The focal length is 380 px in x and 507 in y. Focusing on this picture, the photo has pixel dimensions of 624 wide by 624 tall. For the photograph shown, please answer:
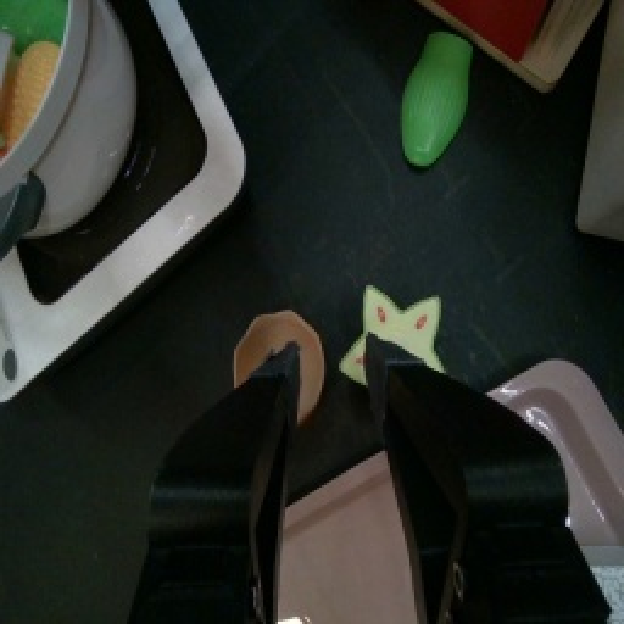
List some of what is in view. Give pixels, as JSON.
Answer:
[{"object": "black tabletop", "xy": [220, 293]}, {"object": "yellow star", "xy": [400, 330]}, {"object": "eggshell", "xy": [271, 335]}]

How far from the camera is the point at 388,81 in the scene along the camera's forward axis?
23.4cm

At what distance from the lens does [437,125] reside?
0.694ft

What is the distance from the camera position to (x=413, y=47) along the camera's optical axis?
0.234 metres

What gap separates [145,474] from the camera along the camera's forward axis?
8.98 inches

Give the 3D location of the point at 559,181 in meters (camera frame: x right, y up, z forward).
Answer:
(0.136, 0.053, 0.210)

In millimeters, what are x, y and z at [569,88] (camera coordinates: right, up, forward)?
(145, 95, 216)

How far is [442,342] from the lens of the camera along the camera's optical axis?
207mm

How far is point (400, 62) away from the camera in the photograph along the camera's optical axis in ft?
0.769

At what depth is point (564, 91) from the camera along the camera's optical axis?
0.709 feet

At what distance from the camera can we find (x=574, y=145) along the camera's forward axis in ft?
0.693
